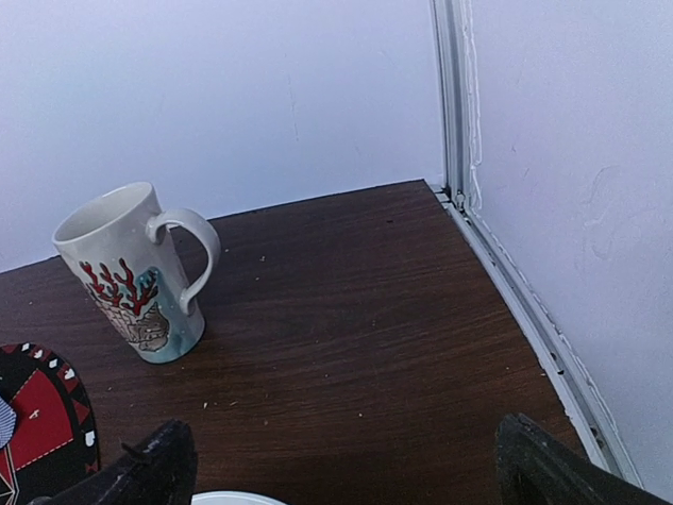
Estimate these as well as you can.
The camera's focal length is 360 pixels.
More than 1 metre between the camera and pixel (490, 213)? no
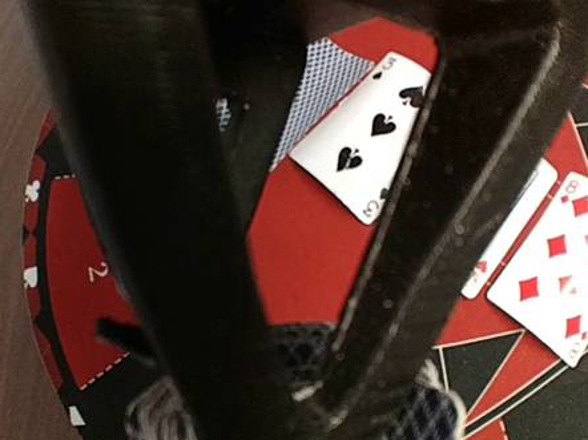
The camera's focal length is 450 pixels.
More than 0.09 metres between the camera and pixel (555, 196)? yes
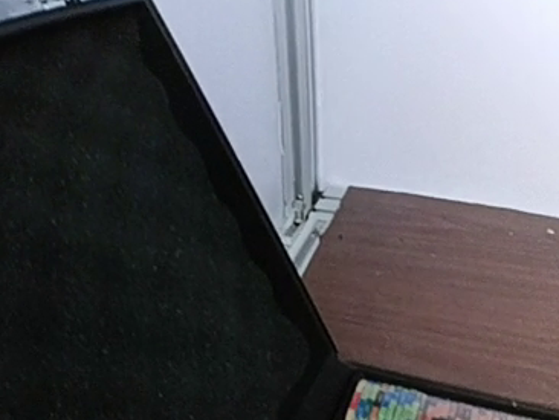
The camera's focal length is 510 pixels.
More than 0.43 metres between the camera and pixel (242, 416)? no
